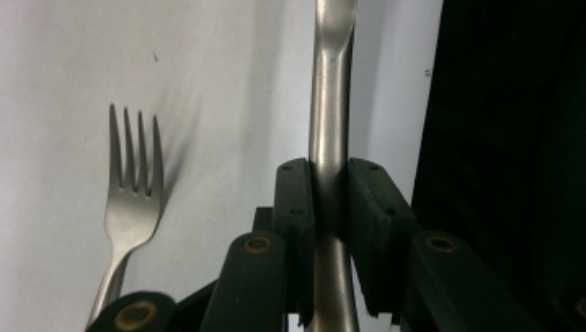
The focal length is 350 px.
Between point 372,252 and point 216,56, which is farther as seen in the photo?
point 216,56

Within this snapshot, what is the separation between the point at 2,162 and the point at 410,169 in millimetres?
176

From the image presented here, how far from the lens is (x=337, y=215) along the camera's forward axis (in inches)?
3.50

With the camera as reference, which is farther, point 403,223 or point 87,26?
point 87,26

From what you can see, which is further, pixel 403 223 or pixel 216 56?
pixel 216 56

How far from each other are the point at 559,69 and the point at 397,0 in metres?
0.104

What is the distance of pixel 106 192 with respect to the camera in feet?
0.502

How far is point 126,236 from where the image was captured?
0.500 feet

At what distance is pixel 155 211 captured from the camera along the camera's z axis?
15.1 centimetres

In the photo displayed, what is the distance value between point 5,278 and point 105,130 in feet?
0.256

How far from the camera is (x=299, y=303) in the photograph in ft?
0.228

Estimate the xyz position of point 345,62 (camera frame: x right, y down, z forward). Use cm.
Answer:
(1.3, -2.6, 8.7)

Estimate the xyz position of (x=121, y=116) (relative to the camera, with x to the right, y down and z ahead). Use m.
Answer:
(-0.074, -0.021, 0.152)

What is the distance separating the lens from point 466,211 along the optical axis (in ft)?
0.634

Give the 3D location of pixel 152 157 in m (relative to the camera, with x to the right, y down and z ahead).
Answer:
(-0.060, -0.004, 0.152)

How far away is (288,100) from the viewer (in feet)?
0.494

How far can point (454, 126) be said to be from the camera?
0.196 metres

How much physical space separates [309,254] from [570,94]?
0.601ft

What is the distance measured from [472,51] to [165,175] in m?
0.170

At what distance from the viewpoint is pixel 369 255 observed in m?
0.071
